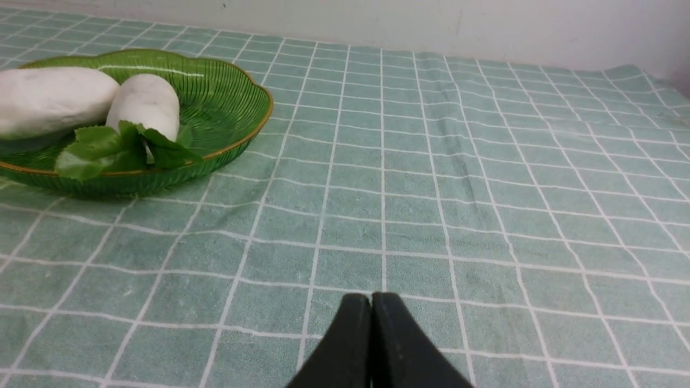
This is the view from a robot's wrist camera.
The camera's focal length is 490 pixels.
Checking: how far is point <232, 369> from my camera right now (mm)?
265
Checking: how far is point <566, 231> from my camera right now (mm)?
400
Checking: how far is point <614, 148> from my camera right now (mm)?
531
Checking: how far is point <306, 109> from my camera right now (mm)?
538
